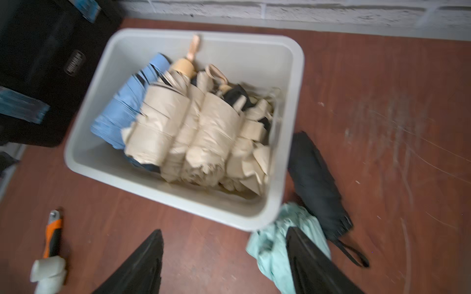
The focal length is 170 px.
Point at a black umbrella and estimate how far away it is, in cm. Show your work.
Pixel: (316, 178)
Edge pixels: (309, 212), (341, 195)
Size in pixels = √((341 - 309)² + (212 - 195)²) = 36 px
True size ≈ 5.4 cm
Distance from the camera = focal length × true size / size in pixels = 170 × 5.4 / 36 = 25.5 cm
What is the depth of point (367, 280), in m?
0.251
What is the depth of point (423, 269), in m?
0.243
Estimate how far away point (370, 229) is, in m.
0.263
